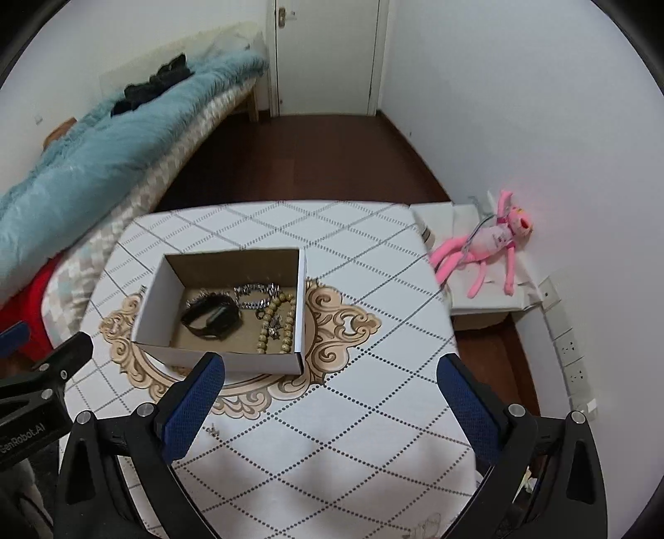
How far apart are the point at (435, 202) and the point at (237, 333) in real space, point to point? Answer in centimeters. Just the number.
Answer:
117.6
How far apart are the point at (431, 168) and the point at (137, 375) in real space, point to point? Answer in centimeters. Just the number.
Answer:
141.5
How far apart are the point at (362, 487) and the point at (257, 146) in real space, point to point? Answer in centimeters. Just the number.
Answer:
173.2
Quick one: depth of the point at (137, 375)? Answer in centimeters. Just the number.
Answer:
23.5
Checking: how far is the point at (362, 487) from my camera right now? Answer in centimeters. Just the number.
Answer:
18.8
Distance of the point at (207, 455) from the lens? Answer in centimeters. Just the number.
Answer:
19.6
